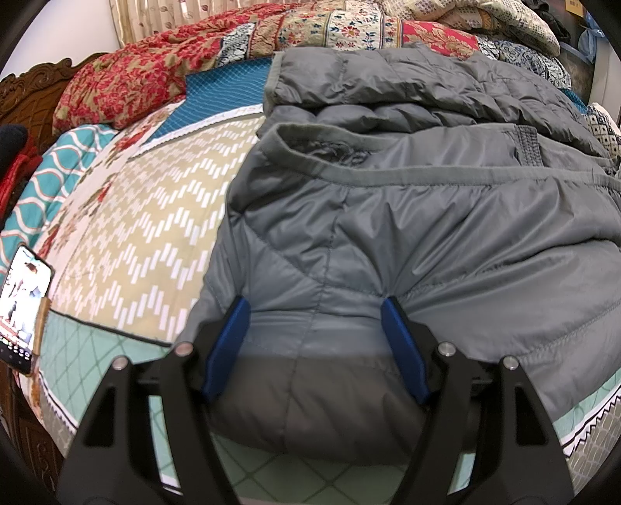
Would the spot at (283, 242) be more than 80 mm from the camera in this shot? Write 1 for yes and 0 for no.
1
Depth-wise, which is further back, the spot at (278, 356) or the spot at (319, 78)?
The spot at (319, 78)
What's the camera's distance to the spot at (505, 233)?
88 mm
